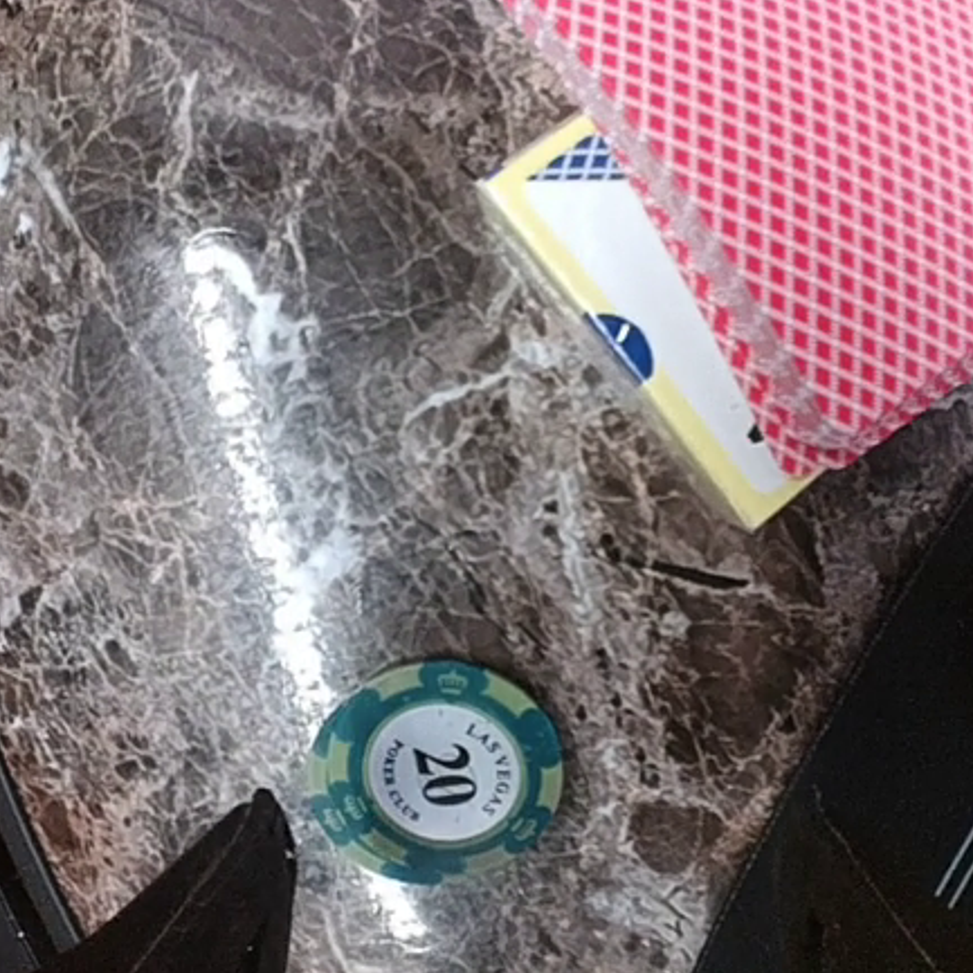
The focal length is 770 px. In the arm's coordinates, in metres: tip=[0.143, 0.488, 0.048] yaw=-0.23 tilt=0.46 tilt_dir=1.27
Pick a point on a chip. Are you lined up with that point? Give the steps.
Chip: at (434, 769)
Spot straight below the gripper: (530, 773)
Offset right in the image ≈ -0.016 m
Offset up in the image ≈ 0.000 m
Image right, in the arm's axes = (cos(yaw), sin(yaw)) = (cos(-0.23), sin(-0.23)) = (0.974, -0.228)
Image up, in the arm's axes = (-sin(yaw), cos(yaw)) = (0.228, 0.974)
Move = offset right * image right + offset up * image up = -0.016 * (0.974, -0.228) + 0.000 * (0.228, 0.974) = (-0.016, 0.004) m
Target = tip + move = (0.143, 0.488) + (-0.016, 0.004) = (0.127, 0.492) m
Length of the move = sqrt((-0.016)^2 + 0.004^2) = 0.016 m
Lined up (within 0.02 m)? 0.016 < 0.02, so yes
